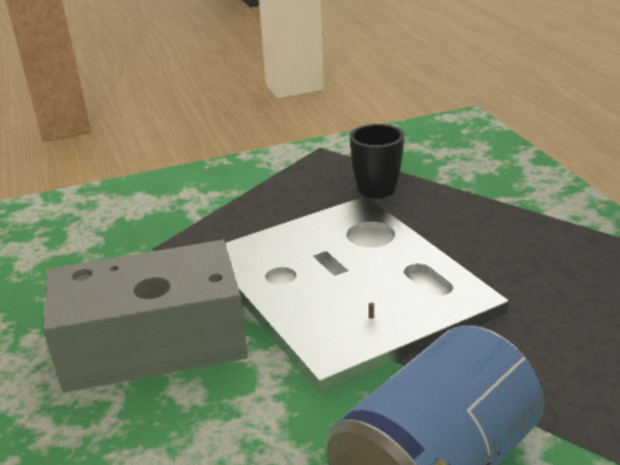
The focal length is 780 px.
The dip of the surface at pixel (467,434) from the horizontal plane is 48°.
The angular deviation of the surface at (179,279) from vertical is 90°.
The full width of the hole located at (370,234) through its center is 4.1 centimeters.
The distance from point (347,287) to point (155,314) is 15.5 centimeters.
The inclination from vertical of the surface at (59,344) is 0°.
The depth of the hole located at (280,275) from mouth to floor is 0.5 centimeters.
